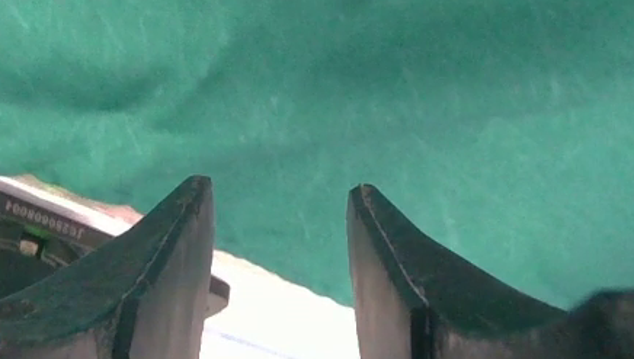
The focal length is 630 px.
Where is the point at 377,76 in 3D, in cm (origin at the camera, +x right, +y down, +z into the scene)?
(1.9, -3.3, 19.9)

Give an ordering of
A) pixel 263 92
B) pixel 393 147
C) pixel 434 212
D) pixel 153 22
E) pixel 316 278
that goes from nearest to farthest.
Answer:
pixel 153 22 < pixel 263 92 < pixel 393 147 < pixel 434 212 < pixel 316 278

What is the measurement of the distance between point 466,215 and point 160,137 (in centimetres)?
12.9

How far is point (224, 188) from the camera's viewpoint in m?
0.247

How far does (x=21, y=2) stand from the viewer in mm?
173

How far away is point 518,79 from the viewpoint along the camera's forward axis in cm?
20.0

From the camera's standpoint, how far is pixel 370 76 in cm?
19.9

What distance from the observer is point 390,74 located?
7.85 inches

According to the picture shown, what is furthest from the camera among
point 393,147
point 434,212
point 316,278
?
point 316,278

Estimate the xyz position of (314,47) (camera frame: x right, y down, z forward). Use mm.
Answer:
(-1, -40, 188)

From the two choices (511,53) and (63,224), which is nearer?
(511,53)

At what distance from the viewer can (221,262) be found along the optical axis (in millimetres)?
294

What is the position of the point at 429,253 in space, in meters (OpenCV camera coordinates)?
(0.017, 0.011, 0.099)

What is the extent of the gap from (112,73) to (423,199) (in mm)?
130

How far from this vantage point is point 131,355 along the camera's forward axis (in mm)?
73

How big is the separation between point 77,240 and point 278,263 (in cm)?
8.9

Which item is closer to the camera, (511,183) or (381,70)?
(381,70)

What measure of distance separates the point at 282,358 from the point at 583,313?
36.2 cm

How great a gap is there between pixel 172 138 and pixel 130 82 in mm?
28

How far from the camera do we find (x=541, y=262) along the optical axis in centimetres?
29.7

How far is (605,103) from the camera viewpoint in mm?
210

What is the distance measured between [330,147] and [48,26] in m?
0.103
